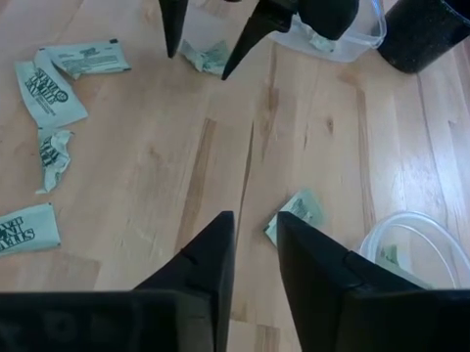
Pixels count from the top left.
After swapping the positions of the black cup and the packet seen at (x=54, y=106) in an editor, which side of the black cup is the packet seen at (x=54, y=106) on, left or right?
right
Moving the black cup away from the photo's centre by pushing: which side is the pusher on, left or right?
left
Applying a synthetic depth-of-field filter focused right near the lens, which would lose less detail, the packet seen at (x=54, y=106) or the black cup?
the packet
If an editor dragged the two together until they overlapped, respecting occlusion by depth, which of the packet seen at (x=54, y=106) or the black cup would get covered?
the black cup
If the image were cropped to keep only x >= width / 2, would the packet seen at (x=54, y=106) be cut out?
yes
